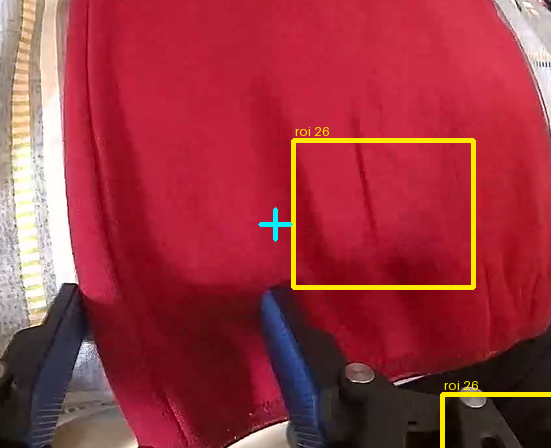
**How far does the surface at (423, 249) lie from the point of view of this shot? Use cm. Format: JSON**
{"estimate_cm": 17.4}

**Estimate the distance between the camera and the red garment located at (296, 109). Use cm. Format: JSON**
{"estimate_cm": 16.5}

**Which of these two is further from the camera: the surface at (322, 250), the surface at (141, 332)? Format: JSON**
{"estimate": "surface at (322, 250)"}

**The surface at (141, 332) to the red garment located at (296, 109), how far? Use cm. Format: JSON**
{"estimate_cm": 10.7}

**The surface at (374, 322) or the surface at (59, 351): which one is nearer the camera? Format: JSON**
{"estimate": "surface at (59, 351)"}

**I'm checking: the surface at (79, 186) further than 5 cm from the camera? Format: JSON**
{"estimate": true}

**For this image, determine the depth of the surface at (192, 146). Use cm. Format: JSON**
{"estimate_cm": 13.8}

